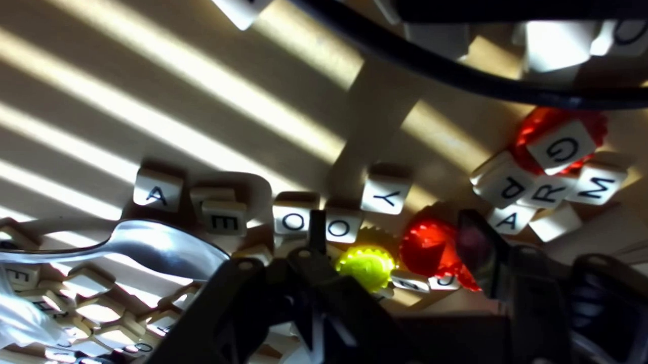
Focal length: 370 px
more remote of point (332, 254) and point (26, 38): Point (332, 254)
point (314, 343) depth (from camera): 10.7cm
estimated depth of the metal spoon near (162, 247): 17.3cm
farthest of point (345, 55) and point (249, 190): Point (249, 190)
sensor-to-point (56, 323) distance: 21.4cm
